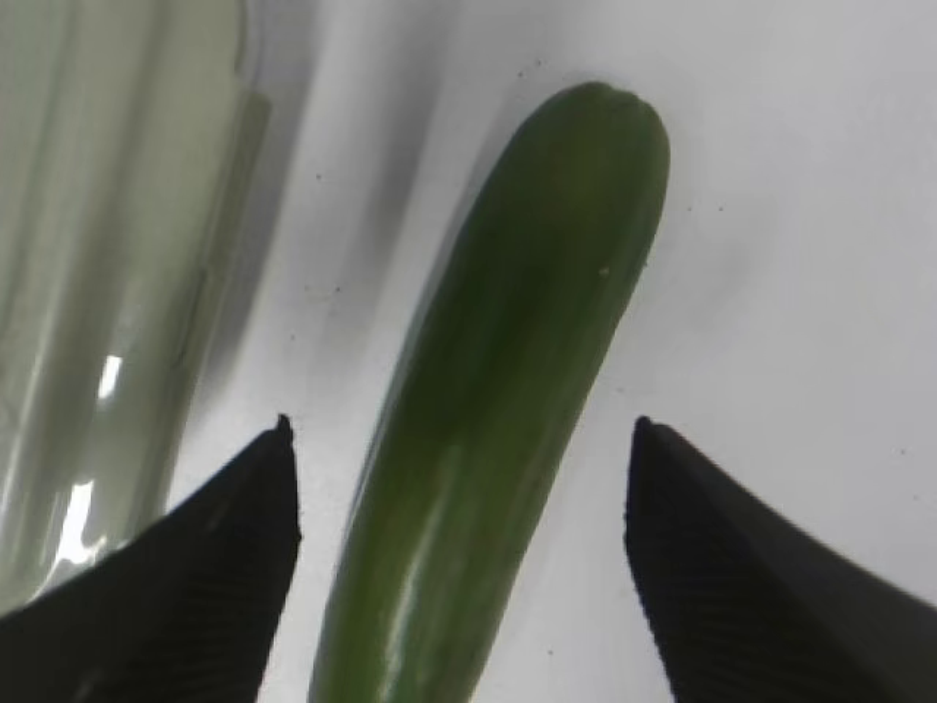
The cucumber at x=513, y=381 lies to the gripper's right.
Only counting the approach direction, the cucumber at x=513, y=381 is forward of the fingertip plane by 29 millimetres.
